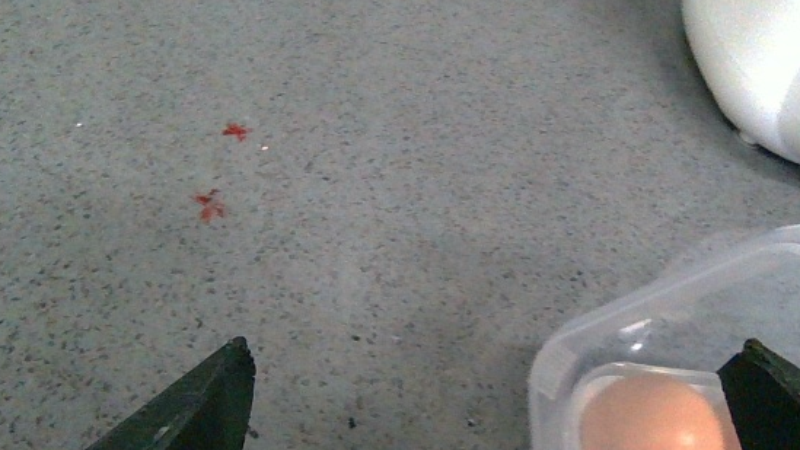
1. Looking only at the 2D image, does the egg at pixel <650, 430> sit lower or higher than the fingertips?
lower
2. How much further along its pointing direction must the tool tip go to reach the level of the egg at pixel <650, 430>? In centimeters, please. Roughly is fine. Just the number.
4
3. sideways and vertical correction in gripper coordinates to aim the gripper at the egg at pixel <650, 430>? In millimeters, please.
right by 51, then down by 59
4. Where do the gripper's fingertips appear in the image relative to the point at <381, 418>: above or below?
above
